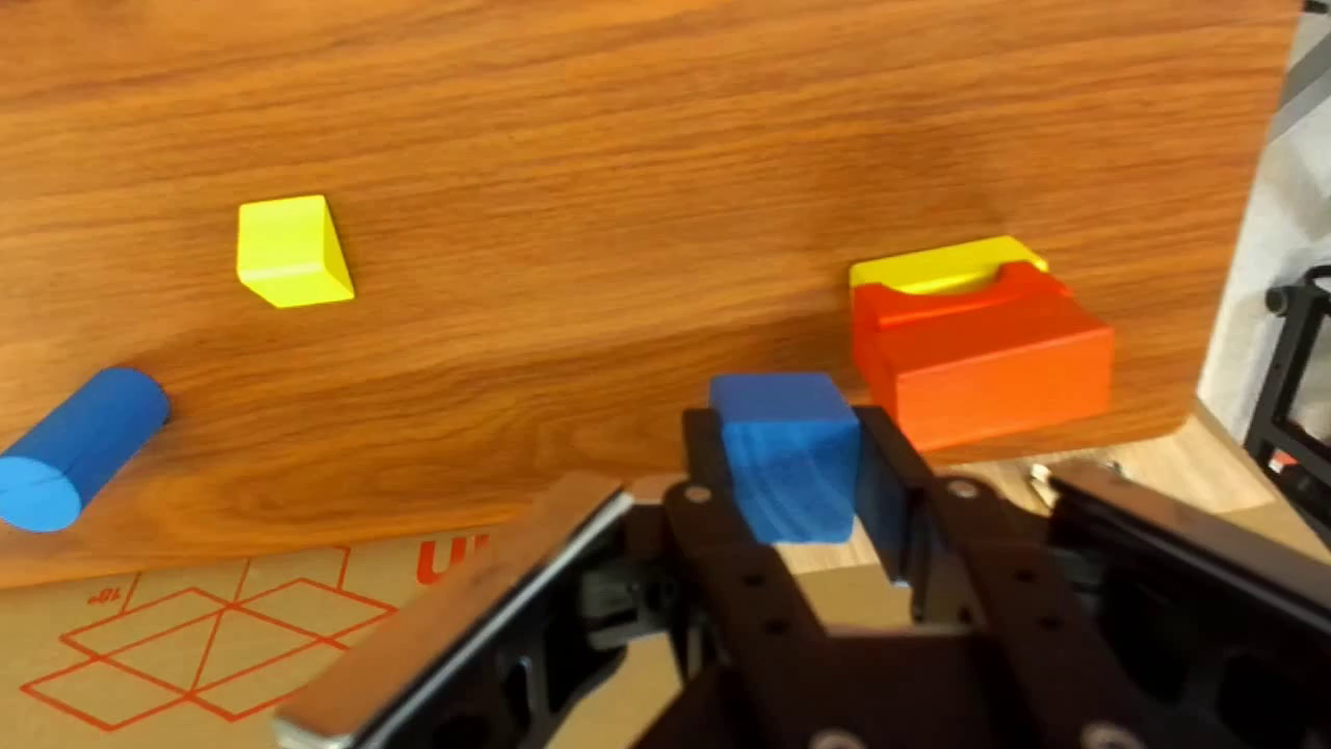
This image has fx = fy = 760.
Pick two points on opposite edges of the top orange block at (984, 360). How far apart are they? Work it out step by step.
Real size ≈ 4.9 cm
Opposite edges: (975, 287), (995, 436)
Size in pixels = √((995 - 975)² + (436 - 287)²) = 150 px
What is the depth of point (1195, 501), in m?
0.34
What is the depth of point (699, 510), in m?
0.12
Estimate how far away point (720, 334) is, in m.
0.30
